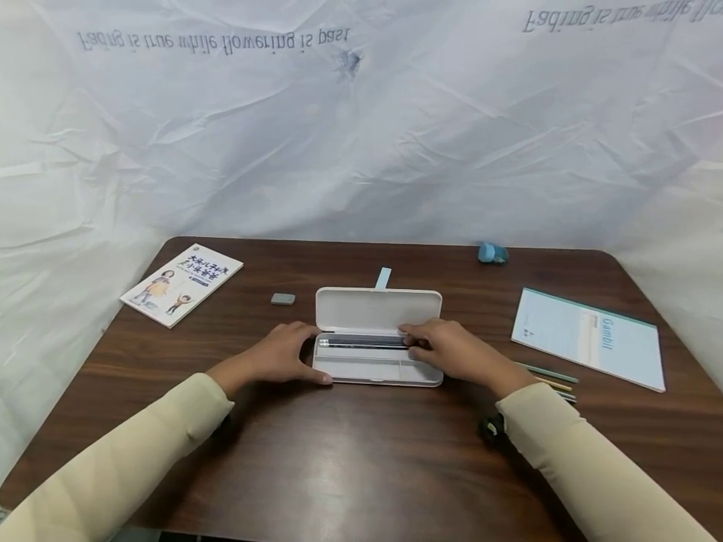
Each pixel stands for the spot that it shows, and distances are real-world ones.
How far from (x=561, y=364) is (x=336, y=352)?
35.9 centimetres

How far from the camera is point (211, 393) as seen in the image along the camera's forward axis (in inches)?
15.55

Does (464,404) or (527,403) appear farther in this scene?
(464,404)

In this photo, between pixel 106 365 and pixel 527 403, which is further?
pixel 106 365

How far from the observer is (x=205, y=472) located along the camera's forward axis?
1.468 feet

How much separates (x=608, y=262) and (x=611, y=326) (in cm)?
22.4

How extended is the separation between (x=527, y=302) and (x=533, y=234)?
0.17 metres

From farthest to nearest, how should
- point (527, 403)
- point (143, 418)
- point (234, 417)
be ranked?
point (234, 417)
point (527, 403)
point (143, 418)

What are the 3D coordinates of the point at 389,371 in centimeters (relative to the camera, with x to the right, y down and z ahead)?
(4.2, 17.6, 56.1)

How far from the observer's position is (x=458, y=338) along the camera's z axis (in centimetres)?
49.3

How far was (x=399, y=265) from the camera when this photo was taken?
764 millimetres

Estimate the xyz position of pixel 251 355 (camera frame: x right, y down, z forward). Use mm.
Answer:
(-151, 130, 465)

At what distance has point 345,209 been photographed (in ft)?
2.35

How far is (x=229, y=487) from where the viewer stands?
43.7 cm

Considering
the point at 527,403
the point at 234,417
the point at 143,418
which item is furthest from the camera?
the point at 234,417

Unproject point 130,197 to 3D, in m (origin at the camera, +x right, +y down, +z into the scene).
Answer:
(-0.452, -0.160, 0.630)

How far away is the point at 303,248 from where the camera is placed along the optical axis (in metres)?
0.81

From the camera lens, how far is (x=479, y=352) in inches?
18.61

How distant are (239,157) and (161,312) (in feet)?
1.17

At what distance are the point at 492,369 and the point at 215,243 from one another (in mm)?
665

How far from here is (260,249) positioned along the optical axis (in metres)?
0.80

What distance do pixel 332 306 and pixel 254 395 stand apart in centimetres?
19.9

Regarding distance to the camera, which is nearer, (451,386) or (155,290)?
(451,386)
